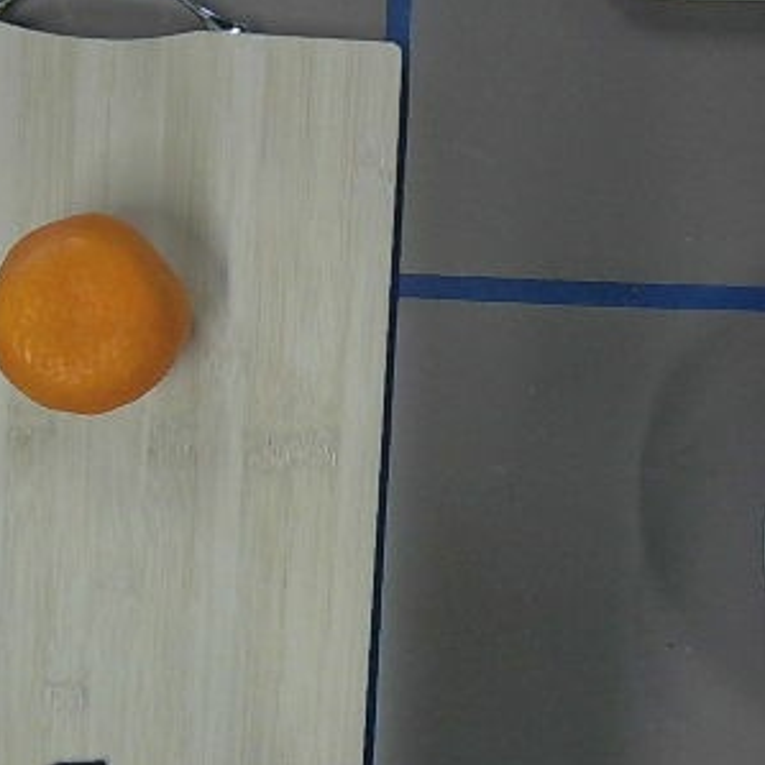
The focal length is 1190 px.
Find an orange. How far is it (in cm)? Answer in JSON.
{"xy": [88, 313], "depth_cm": 41.2}
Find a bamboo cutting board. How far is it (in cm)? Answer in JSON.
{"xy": [26, 587], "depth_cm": 48.9}
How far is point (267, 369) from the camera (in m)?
0.48
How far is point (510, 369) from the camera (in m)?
0.49
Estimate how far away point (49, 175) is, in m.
0.47
